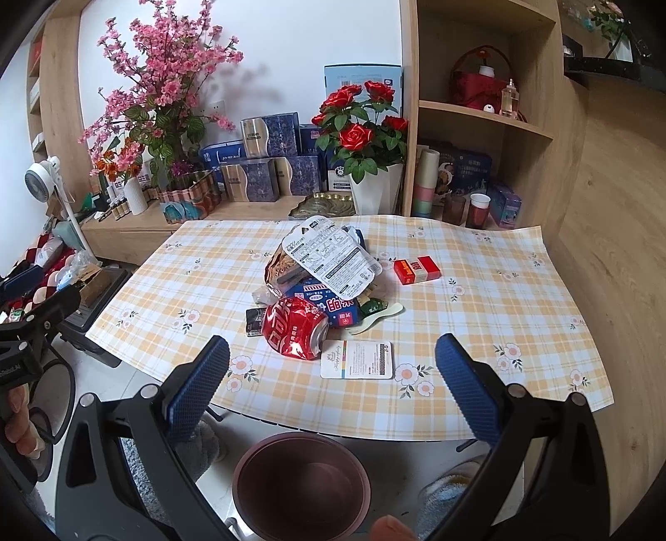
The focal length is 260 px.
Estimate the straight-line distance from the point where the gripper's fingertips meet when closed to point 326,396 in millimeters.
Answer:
267

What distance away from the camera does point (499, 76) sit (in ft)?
1.86

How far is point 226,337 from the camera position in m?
0.43

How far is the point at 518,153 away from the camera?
656 millimetres

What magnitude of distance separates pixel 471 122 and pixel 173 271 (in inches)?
43.43

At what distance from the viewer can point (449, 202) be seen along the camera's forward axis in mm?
740

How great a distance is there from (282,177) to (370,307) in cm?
68.9

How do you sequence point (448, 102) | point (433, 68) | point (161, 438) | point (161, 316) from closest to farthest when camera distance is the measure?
point (161, 438)
point (161, 316)
point (433, 68)
point (448, 102)

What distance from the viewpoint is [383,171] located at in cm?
66.0

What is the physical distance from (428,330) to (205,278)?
506 millimetres

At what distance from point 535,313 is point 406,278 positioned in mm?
313

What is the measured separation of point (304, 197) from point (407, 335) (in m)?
0.70

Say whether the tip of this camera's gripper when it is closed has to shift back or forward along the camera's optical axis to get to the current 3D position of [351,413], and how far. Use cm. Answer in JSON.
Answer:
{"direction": "forward", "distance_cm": 19.5}

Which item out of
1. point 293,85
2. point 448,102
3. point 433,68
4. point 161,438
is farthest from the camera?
point 293,85

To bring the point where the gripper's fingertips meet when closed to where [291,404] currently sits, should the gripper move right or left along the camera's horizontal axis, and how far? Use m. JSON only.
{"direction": "left", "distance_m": 0.062}

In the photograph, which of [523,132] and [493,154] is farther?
[493,154]

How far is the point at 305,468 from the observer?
0.53 metres

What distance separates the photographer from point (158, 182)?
1.03 meters

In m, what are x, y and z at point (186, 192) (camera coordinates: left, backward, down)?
(0.535, -0.801, -0.274)

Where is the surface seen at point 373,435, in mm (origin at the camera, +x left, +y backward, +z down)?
(-55, -294, 229)

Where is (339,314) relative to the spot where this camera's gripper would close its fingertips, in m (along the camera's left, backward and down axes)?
(-0.009, -0.297, 0.043)

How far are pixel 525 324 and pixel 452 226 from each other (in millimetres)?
371

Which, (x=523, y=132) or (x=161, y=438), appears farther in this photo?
(x=523, y=132)

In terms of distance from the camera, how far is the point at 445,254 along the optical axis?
0.60 m

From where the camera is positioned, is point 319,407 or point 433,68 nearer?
point 319,407

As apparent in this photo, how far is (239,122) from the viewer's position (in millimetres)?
962

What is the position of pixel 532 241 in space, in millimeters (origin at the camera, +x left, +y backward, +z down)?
(-614, -617, -80)
